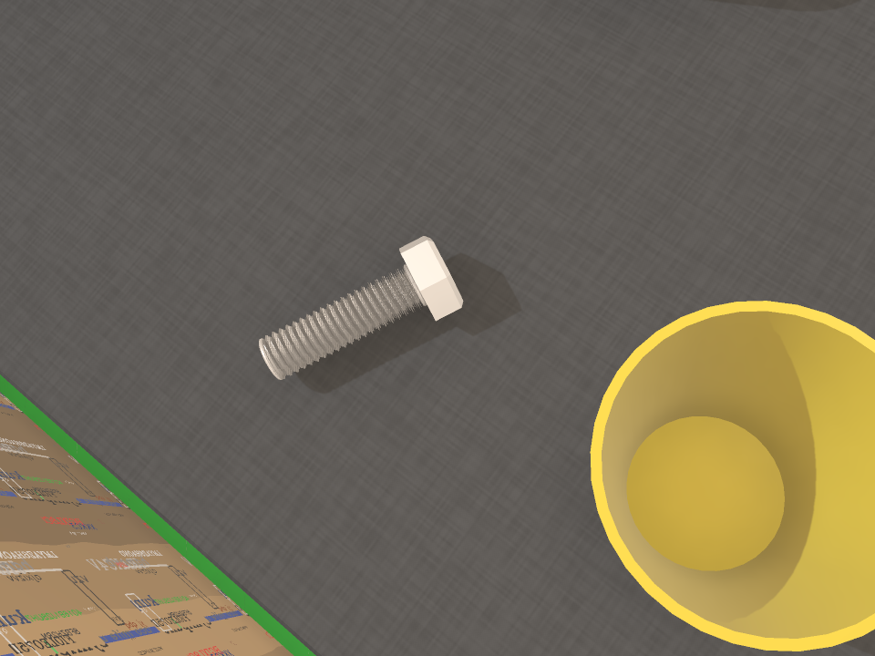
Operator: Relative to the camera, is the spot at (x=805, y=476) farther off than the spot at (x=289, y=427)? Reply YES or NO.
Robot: NO
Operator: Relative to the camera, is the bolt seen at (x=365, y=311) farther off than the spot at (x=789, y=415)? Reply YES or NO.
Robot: YES
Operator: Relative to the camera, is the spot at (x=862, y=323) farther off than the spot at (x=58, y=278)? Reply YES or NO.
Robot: NO
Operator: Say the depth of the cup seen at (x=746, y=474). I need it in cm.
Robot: ~31.3 cm
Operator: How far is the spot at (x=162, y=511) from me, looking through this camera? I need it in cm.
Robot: ~34.8 cm
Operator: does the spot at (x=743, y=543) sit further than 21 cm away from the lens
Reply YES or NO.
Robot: YES
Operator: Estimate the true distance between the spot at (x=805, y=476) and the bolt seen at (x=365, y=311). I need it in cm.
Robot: ~17.6 cm
